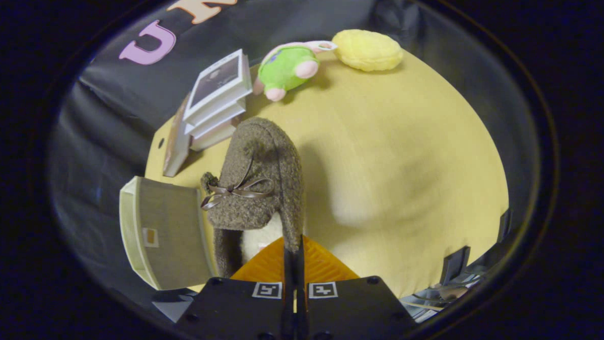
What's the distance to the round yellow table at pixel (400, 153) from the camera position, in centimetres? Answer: 24.0 cm
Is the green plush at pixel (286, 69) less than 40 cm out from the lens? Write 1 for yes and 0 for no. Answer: 1
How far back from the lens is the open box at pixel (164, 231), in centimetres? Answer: 21.1 cm
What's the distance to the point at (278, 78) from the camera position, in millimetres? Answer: 289 mm
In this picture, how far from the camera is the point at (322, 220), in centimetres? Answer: 23.4 cm
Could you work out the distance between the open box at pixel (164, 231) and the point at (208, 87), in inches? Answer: 14.9 in
